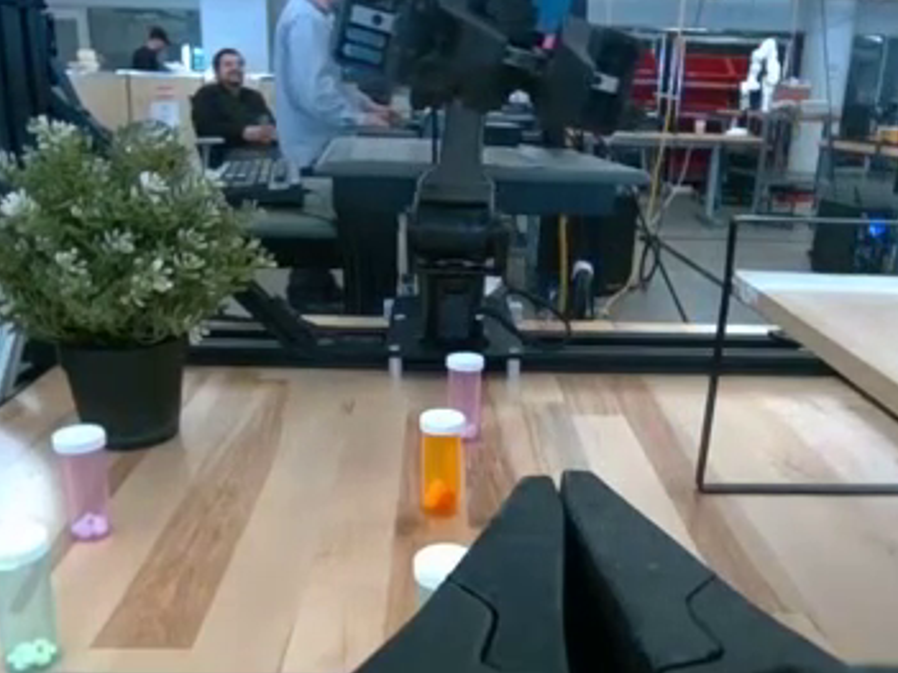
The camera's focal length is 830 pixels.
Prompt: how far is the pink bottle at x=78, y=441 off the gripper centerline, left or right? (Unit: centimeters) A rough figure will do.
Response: 24 cm to the left

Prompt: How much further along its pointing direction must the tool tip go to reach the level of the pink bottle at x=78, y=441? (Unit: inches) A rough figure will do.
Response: 13 in

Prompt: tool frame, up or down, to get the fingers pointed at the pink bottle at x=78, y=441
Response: down

